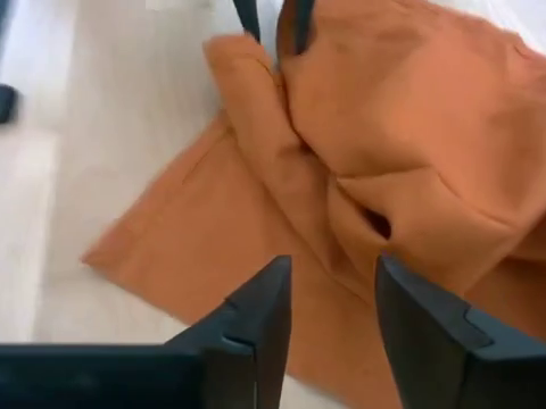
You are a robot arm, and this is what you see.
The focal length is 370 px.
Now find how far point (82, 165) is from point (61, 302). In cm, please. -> 7.6 cm.
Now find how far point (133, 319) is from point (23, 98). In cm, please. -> 16.2 cm.
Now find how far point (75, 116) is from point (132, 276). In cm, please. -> 11.3 cm.
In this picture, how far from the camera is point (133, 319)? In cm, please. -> 16.5 cm.
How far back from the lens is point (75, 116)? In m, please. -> 0.227 m.
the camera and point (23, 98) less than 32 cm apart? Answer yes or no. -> Yes.
